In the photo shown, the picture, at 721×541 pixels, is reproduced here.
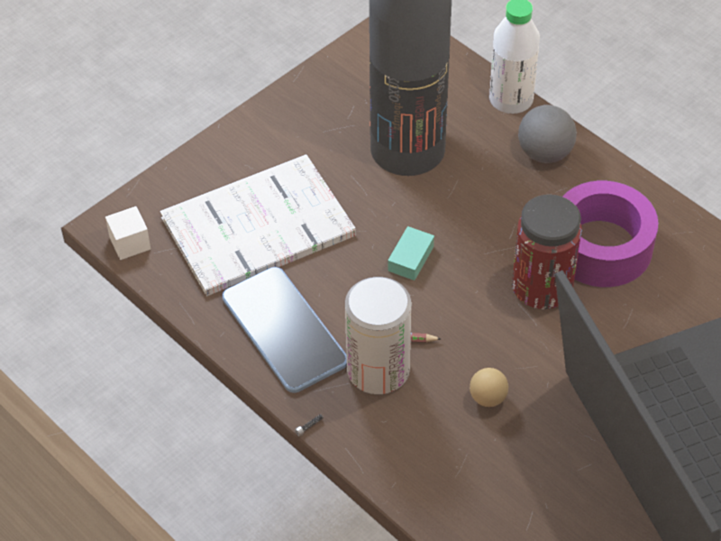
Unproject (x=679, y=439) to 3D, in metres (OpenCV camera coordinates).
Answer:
(0.322, 0.171, 1.638)

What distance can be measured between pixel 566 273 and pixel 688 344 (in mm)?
149

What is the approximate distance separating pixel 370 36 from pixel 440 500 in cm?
50.3

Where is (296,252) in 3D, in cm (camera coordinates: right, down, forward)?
(-7.1, -2.0, 179.3)

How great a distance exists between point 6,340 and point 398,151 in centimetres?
101.5

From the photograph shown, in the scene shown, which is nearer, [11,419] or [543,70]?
[11,419]

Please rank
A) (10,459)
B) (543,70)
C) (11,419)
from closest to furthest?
(11,419)
(10,459)
(543,70)

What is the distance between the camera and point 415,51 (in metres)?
1.719

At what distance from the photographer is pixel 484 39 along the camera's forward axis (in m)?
3.028

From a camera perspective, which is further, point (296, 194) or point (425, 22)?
point (296, 194)

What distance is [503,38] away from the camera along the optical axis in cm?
185.5

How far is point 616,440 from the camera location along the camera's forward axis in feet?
5.227

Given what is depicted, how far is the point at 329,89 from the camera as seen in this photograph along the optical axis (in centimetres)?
196.2

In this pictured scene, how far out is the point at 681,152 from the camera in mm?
2848

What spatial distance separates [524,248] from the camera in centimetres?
168.8

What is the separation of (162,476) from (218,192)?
0.740 m

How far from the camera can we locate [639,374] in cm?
168.7
